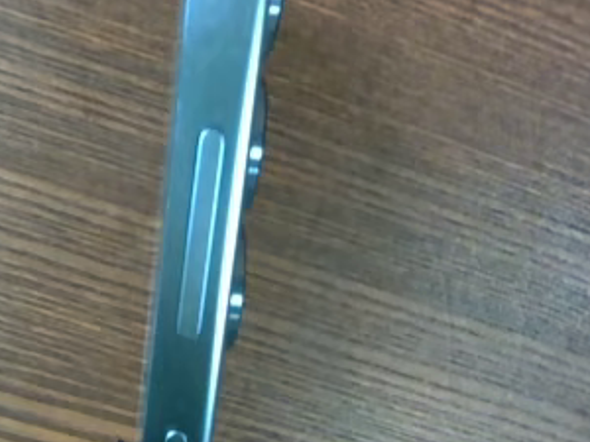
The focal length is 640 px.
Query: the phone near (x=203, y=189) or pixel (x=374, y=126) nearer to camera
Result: The phone near (x=203, y=189)
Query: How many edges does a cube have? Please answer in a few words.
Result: Twelve edges
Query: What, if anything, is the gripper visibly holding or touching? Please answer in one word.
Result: Nothing
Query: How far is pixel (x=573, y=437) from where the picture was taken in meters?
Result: 0.157 metres
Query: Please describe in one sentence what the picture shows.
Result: The picture shows the metallic side edge of a phone, with a long button and protruding camera lenses, against a brown wood-grain surface.
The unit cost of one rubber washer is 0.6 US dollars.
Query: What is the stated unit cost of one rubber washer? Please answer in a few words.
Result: 0.6 US dollars
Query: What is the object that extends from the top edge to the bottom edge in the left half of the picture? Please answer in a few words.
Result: A phone seen edge-on
